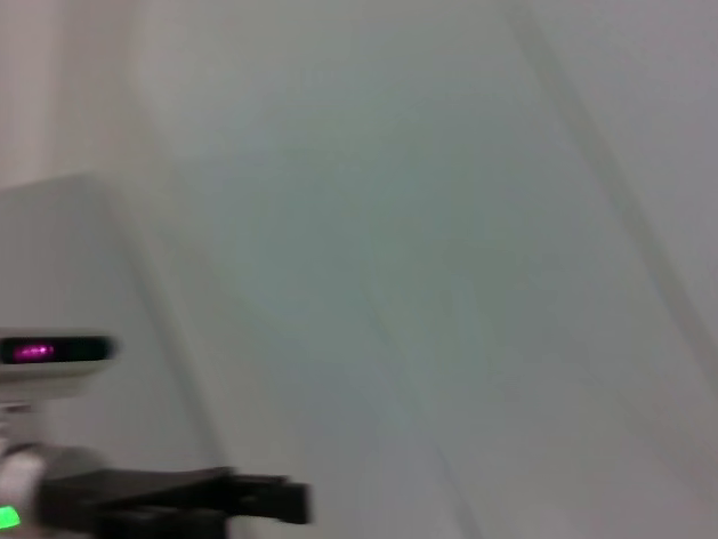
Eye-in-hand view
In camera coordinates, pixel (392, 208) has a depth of 66.4cm.
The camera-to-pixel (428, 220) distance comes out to 62.6cm.
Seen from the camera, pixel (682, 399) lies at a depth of 48.2cm.
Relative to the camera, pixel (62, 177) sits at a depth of 169.6cm.
